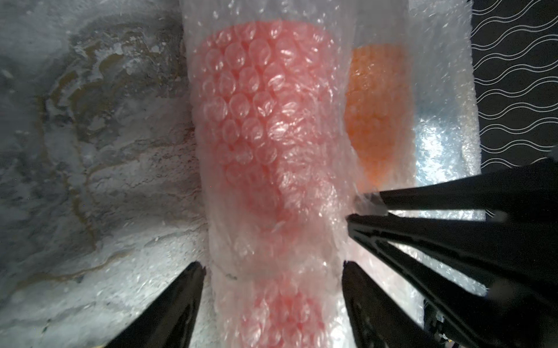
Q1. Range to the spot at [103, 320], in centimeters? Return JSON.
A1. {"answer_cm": 11.0}

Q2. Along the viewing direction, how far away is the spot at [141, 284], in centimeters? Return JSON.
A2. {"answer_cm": 12.0}

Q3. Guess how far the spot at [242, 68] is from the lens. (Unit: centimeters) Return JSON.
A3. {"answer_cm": 9.3}

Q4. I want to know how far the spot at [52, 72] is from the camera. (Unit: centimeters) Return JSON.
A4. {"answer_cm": 9.9}

